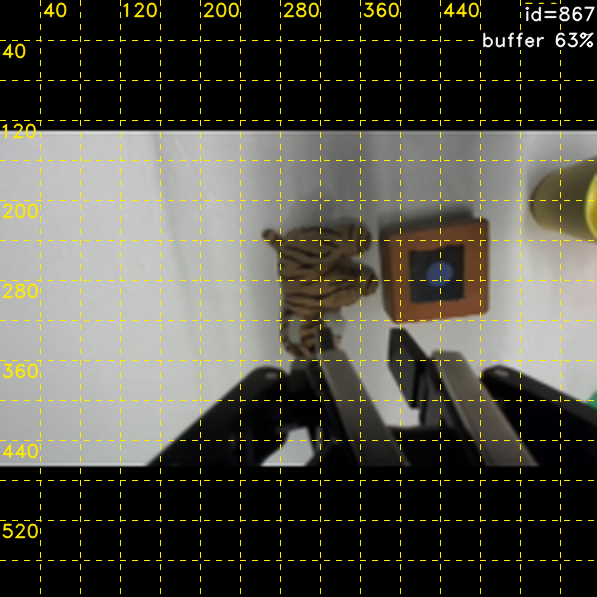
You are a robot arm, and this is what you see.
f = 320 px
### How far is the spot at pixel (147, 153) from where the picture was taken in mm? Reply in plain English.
Somewhere near 318 mm.

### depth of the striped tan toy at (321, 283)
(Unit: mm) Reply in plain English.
Roughly 277 mm from the viewpoint.

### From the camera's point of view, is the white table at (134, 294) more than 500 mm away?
No.

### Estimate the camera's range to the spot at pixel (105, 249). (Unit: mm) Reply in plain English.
Depth: 344 mm.

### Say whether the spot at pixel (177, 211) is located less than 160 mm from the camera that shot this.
No.

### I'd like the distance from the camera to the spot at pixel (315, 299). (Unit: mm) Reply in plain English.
Approximately 281 mm.

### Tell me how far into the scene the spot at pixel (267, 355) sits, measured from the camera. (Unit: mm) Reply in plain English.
It's 369 mm away.

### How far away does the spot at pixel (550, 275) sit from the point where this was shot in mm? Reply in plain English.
Maybe 331 mm.

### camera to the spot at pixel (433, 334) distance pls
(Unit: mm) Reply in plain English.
Depth: 353 mm.

